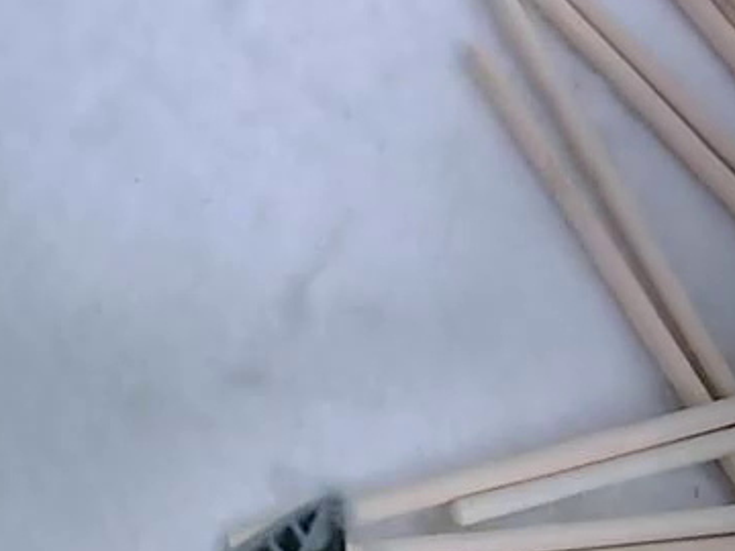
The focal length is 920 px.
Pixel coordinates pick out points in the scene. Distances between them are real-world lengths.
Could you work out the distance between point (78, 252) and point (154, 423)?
3.7 centimeters.

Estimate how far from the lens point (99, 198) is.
18.9 centimeters.

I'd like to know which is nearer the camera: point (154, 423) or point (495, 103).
Point (154, 423).

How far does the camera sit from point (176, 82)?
19.8 centimeters.

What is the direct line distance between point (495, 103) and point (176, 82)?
6.8 centimeters.

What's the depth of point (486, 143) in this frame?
20.3 centimeters.

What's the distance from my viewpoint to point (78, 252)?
18.6 centimeters.

